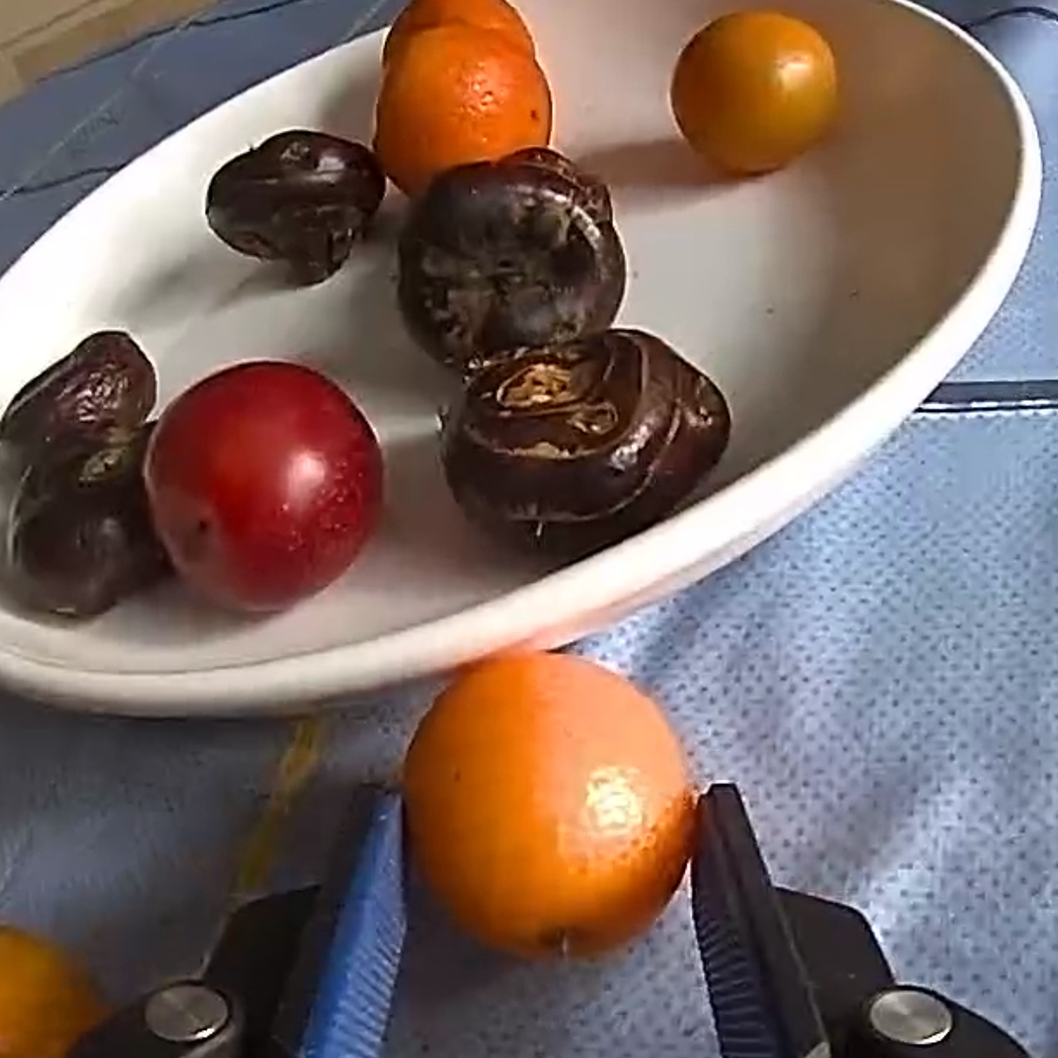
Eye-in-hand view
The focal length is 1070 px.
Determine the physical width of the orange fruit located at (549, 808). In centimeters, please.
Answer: 3.3 centimeters
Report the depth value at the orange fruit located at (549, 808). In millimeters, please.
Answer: 111 millimeters
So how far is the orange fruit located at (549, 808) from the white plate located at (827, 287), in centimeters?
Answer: 12.9 centimeters
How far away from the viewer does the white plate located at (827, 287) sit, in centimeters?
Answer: 19.8 centimeters
